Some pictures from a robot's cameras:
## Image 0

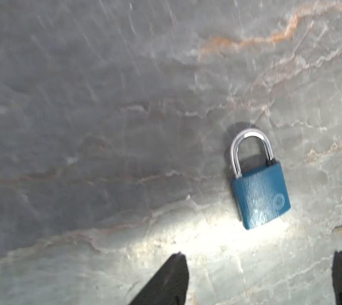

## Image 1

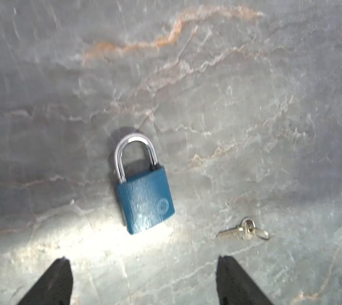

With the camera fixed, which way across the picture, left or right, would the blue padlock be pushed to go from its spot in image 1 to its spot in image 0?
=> Right
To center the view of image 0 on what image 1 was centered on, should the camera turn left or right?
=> Right
